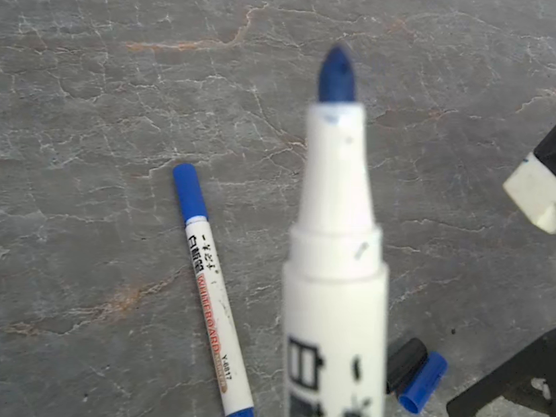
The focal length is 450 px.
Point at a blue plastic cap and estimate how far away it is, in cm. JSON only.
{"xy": [418, 393], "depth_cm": 25.2}
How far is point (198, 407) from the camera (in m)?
0.224
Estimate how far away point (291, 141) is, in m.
0.314
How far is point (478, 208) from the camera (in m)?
0.344
